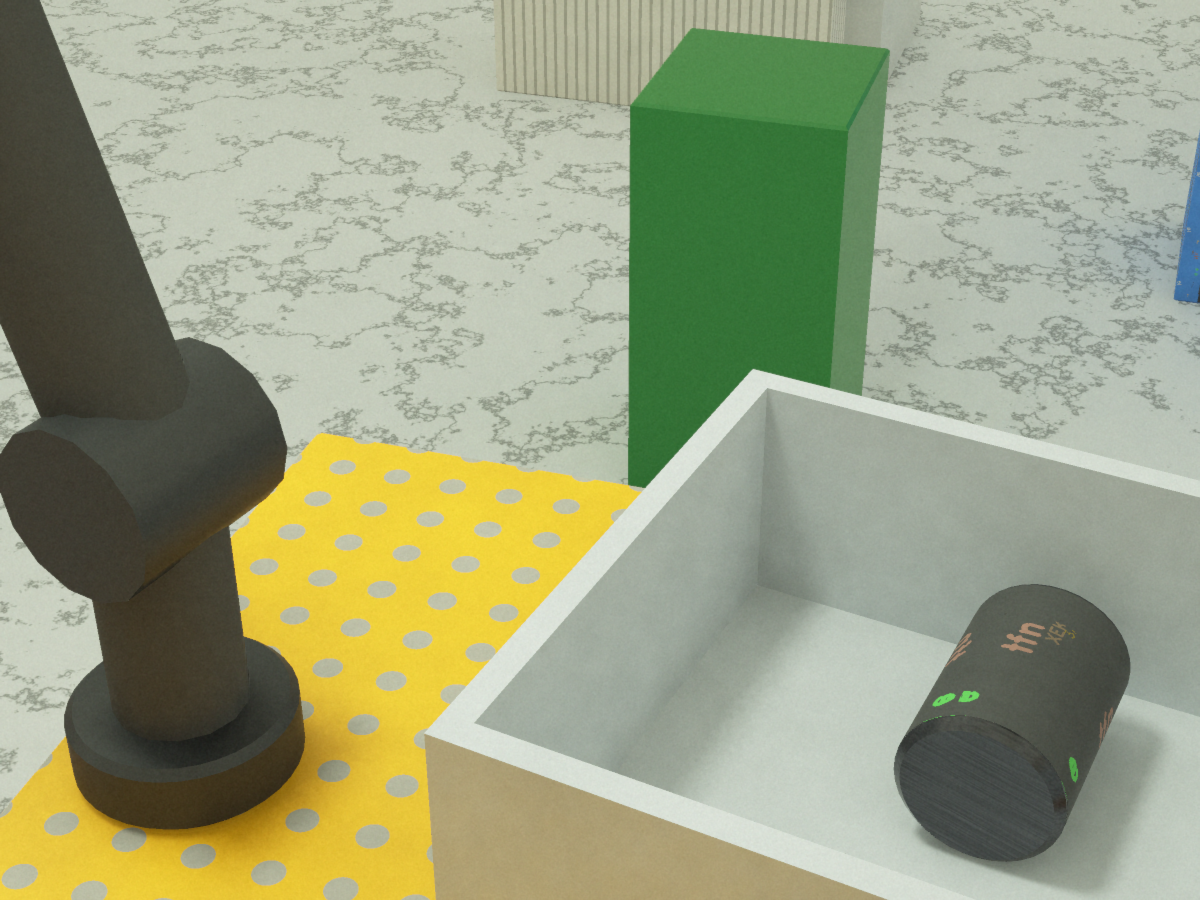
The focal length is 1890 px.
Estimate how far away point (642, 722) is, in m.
0.863
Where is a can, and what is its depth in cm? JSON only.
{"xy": [1013, 723], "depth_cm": 76.5}
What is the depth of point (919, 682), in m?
0.900
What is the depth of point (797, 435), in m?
0.909
